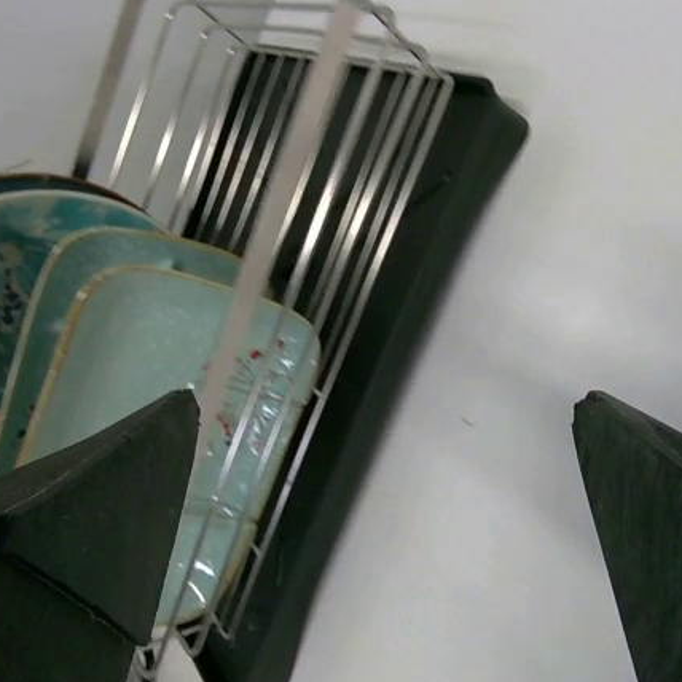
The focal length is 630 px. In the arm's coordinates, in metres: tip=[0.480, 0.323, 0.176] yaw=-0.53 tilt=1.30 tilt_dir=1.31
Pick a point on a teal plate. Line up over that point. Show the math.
Teal plate: pixel (90, 250)
Going straight down, the gripper lands at: (681, 458)
Gap right in the picture ≈ -0.239 m
Gap up in the picture ≈ 0.121 m
Picture right, in the arm's axes = (cos(yaw), sin(yaw)) = (cos(-0.53), sin(-0.53)) = (0.863, -0.506)
Picture up, in the arm's axes = (-sin(yaw), cos(yaw)) = (0.506, 0.863)
Move = gap right × picture right + gap up × picture up = -0.239 × (0.863, -0.506) + 0.121 × (0.506, 0.863) = (-0.145, 0.225) m
New position = tip + move = (0.480, 0.323) + (-0.145, 0.225) = (0.335, 0.548) m
Length of the move = √((-0.145)² + 0.225²) = 0.268 m
Lined up before moving (within 0.02 m)? 0.268 ≥ 0.02, so no
